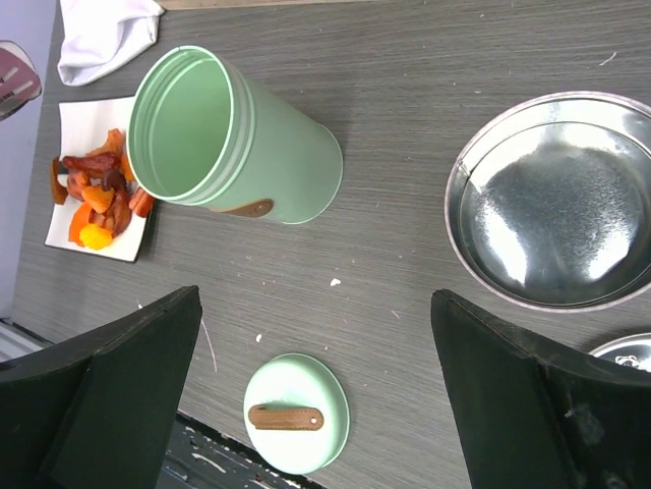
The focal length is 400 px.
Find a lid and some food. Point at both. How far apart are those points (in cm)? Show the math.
Lid: pixel (297, 417), depth ≈ 35.7 cm
Food: pixel (100, 173), depth ≈ 50.5 cm
Offset across the image ≈ 35.8 cm
Depth offset = 50.5 - 35.7 = 14.8 cm
Total distance = √(offset across the image² + depth offset²) = √(35.8² + 14.8²) = 38.7 cm
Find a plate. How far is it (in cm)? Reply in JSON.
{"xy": [86, 121], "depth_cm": 56.0}
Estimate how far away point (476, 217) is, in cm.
31.6
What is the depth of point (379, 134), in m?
0.365
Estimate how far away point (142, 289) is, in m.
0.510
